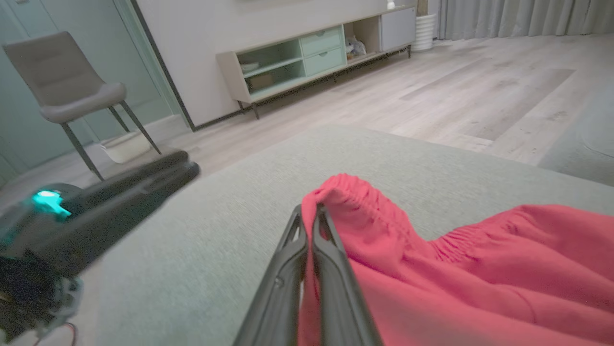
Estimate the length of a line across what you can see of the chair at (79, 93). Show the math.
Real span: about 38.7 cm
Endpoints: (48, 121), (99, 76)
Apparent span = sqrt((99 - 48)^2 + (121 - 76)^2) = 68 px
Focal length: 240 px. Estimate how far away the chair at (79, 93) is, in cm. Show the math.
Distance from the camera = focal length * real span / apparent span = 240 * 38.7 / 68 = 136.6 cm
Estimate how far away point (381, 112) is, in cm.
147.3
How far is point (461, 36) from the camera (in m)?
2.896
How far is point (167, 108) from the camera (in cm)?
264.3
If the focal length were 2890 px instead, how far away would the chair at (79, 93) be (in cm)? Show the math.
Distance from the camera = focal length * real span / apparent span = 2890 * 38.7 / 68 = 1644.8 cm
